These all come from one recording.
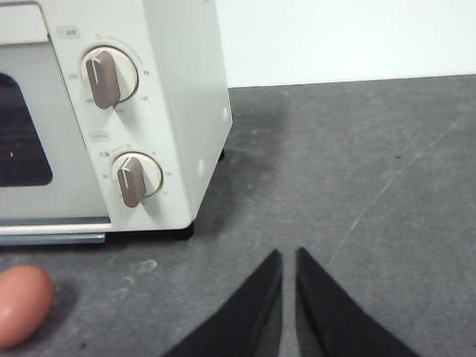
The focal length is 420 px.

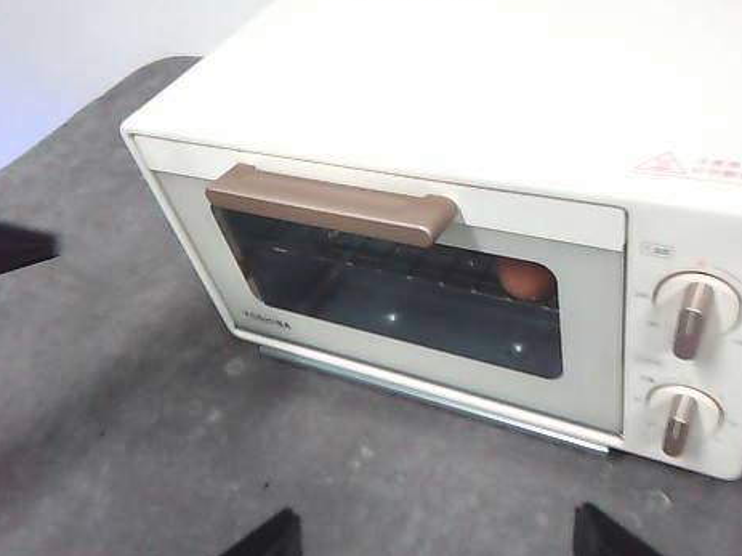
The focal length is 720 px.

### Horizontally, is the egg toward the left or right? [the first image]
Left

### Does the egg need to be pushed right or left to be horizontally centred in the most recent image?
Left

